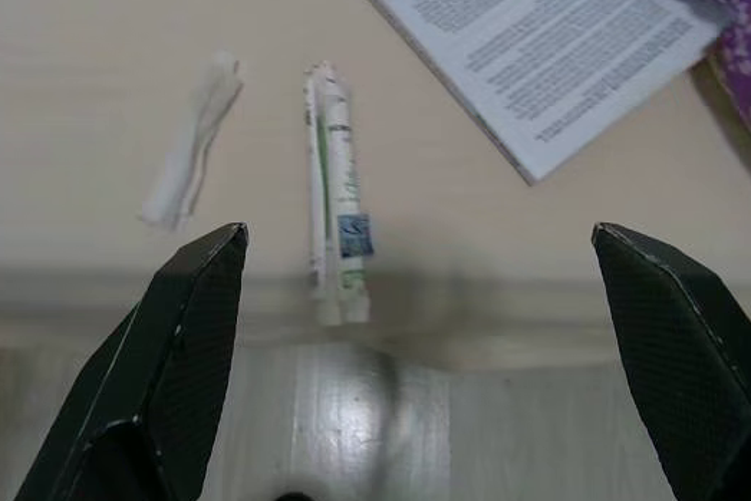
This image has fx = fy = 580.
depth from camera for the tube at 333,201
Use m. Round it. 0.33
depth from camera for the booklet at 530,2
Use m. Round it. 0.36
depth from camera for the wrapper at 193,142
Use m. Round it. 0.36
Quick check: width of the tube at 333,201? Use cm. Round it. 3
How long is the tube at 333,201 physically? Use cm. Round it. 15
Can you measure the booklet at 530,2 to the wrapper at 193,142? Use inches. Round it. 9
